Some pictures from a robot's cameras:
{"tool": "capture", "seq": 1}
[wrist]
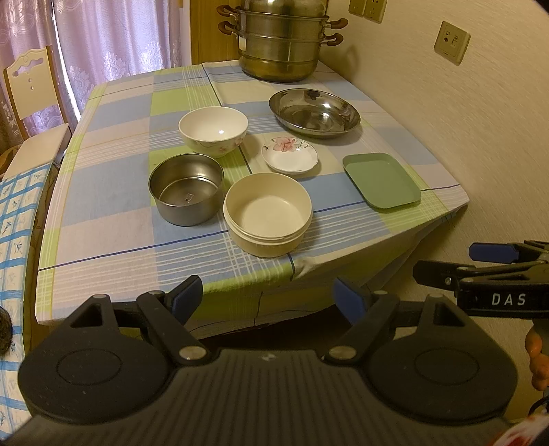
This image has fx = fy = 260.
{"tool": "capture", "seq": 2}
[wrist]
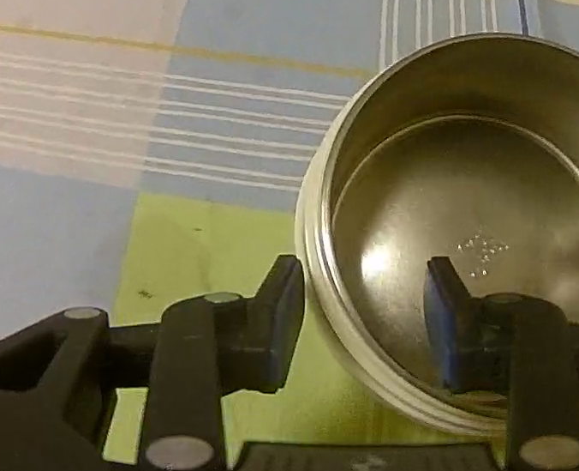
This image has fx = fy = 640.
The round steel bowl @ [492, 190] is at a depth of 205 mm.
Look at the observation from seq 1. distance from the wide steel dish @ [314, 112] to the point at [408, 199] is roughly 316 mm
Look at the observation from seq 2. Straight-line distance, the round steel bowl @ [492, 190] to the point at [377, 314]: 56 mm.
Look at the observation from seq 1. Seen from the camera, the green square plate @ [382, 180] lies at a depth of 464 mm.
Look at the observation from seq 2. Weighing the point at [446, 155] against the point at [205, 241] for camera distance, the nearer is the point at [446, 155].
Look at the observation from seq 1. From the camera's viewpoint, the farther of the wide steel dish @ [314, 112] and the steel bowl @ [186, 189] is the wide steel dish.
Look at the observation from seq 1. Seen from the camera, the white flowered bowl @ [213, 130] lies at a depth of 475 mm.
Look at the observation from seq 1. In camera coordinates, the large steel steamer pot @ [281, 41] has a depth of 587 mm.
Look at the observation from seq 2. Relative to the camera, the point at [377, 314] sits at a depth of 198 mm.
